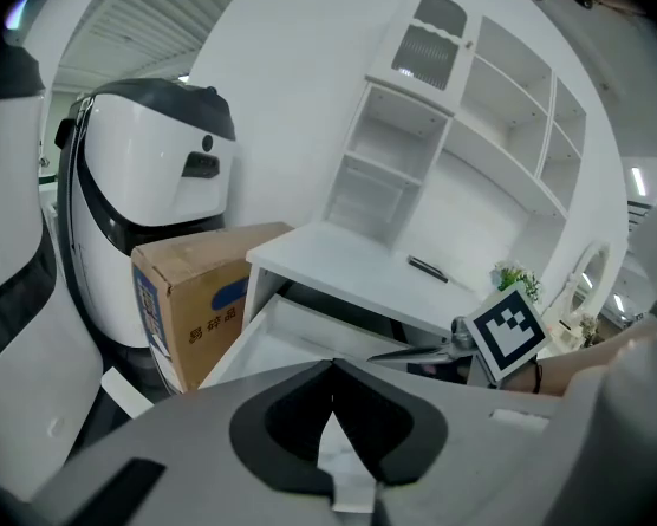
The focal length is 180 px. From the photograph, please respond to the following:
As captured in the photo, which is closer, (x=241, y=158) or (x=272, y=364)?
(x=272, y=364)

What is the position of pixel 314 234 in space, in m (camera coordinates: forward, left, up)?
(0.466, 0.036, 0.075)

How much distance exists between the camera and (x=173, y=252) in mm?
298

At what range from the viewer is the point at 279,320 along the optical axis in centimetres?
38.1

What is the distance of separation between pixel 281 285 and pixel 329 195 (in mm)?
316

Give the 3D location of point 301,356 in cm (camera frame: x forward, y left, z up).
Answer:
(34.4, 5.7, -19.5)

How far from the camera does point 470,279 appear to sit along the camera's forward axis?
780 millimetres

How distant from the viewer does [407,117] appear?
1.663ft

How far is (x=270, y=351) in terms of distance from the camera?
0.326 metres

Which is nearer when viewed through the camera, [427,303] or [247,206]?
[427,303]

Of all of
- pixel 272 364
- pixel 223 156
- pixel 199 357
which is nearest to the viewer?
pixel 272 364

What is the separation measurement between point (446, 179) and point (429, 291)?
0.588 m

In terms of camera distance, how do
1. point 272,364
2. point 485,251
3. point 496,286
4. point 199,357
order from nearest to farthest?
point 272,364
point 199,357
point 496,286
point 485,251

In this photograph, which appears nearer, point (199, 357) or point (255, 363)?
point (255, 363)

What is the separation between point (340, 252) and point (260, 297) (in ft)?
0.643

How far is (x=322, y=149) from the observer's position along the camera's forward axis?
2.327 ft

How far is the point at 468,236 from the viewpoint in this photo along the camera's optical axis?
0.720 m

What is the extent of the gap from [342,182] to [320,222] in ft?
0.810

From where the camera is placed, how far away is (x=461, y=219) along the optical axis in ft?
2.302

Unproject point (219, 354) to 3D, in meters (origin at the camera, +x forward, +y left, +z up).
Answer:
(0.428, 0.312, -0.256)

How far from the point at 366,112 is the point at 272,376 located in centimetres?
80.4

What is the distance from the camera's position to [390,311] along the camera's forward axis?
0.794 ft

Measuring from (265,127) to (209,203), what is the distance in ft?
1.544
